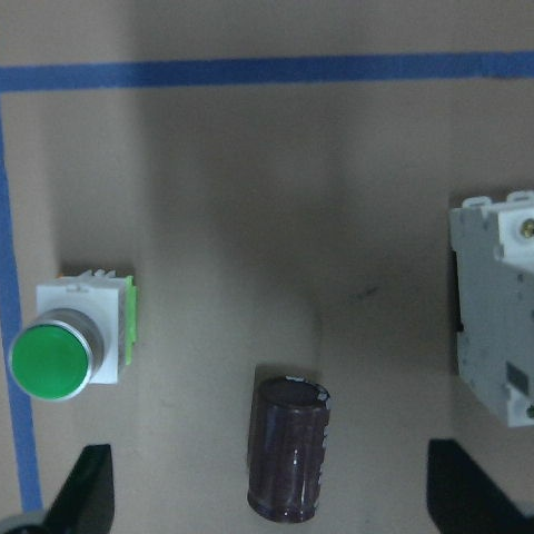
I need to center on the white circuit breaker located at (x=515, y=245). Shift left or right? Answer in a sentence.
Measured against the claw, the white circuit breaker located at (x=515, y=245) lies right.
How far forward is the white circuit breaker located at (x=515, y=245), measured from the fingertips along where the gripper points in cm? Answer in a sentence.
The remaining forward travel before the fingers are even with the white circuit breaker located at (x=515, y=245) is 1.3 cm.
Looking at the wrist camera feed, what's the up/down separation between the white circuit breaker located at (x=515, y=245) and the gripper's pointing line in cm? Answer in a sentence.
From the hand camera's perspective, the white circuit breaker located at (x=515, y=245) is offset from the gripper centerline by 6.4 cm up.
